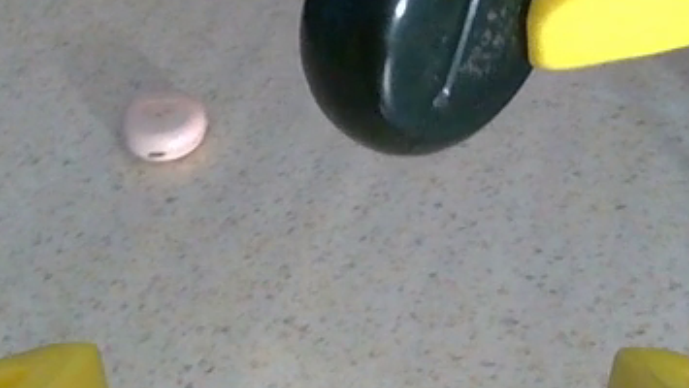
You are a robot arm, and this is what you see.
Q1. How wide is the pale earbud where the fingers would close on it? Report lengths in cm. A rough figure will do. Digits only.
A1. 5

Q2. I'd like the distance from the camera to the pale earbud. Report lengths in cm. A rough figure will do. Digits only.
A2. 42

Q3. Please tell me the depth of the case as seen from the camera. Report lengths in cm. A rough figure will do. Digits only.
A3. 11

